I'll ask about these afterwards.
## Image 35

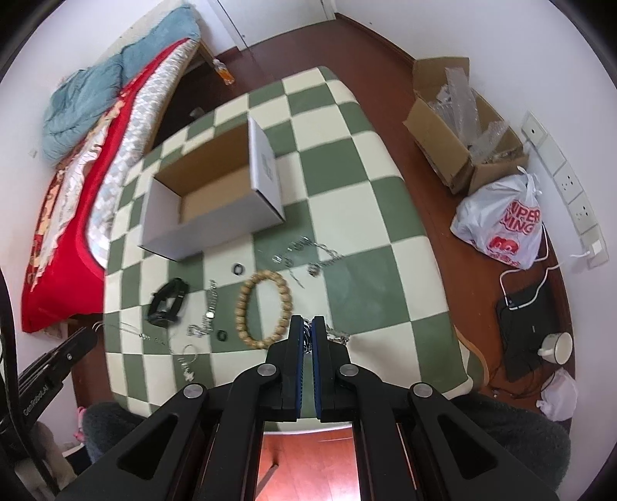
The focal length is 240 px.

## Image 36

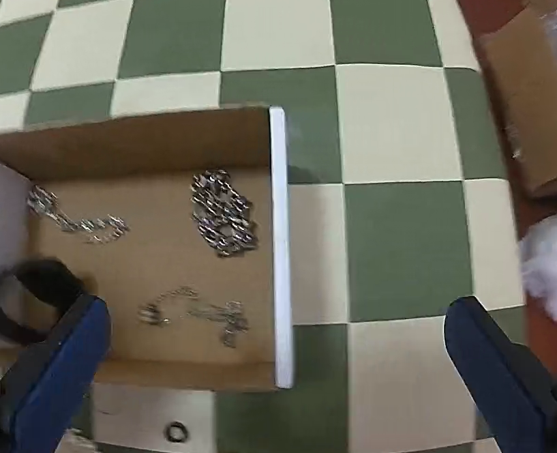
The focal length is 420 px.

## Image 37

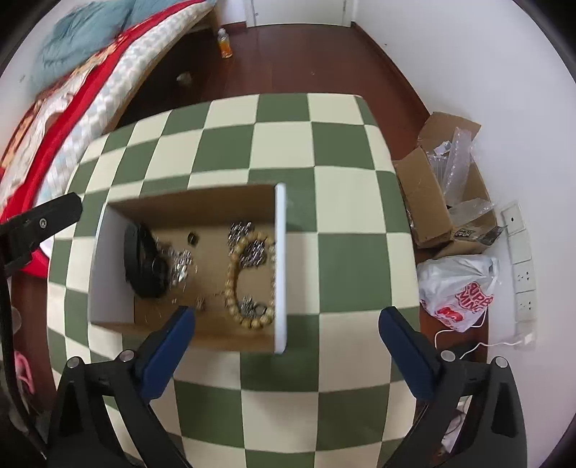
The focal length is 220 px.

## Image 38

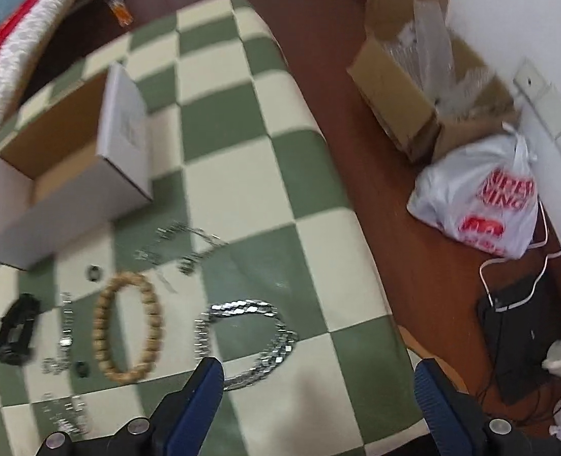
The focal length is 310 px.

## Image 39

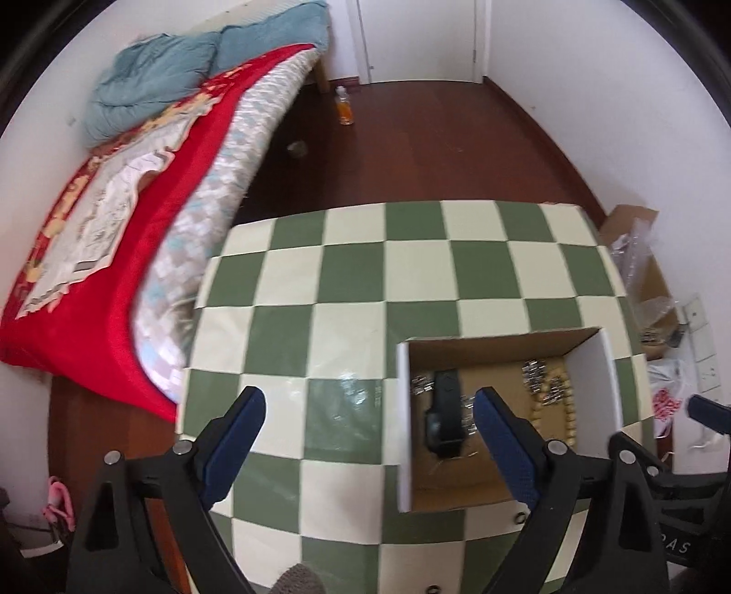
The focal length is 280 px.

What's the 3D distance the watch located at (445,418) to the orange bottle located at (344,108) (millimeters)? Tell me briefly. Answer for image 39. Roughly 1510mm.
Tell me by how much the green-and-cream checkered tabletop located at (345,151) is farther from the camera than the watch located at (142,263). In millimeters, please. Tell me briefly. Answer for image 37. Roughly 76mm.
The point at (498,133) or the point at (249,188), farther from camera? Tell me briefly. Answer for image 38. The point at (498,133).
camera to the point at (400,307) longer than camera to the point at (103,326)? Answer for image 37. yes
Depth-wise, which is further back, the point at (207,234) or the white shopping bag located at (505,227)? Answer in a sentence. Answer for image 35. The white shopping bag located at (505,227), it's more distant.
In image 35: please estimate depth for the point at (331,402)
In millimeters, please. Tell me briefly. Around 61mm.
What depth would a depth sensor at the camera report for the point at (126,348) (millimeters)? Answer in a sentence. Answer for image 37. Its depth is about 190mm.
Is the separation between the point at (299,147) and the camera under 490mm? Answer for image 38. yes
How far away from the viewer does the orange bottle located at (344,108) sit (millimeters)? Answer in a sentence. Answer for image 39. That's 1177mm.
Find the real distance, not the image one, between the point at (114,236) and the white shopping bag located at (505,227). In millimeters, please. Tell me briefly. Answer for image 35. About 916mm.
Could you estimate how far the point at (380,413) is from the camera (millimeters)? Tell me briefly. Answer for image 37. 167mm from the camera.
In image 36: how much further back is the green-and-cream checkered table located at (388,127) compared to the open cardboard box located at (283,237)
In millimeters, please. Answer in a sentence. It's 81mm deeper.
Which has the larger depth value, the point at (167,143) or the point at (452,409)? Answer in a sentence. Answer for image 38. The point at (167,143) lies farther out.
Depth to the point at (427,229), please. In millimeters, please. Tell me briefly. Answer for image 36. About 234mm.
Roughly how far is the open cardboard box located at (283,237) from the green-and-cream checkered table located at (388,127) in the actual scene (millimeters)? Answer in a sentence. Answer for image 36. That's roughly 122mm.
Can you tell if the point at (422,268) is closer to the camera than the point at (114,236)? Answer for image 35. yes
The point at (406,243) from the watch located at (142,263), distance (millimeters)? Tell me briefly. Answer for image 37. About 268mm apart.
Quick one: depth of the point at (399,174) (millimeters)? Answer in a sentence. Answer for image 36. It's about 241mm away.
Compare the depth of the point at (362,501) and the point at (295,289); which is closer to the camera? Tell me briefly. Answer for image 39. Looks like the point at (362,501).
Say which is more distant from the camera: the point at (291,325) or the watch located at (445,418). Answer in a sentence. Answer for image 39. I think the point at (291,325).
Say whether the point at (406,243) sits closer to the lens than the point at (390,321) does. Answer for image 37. no
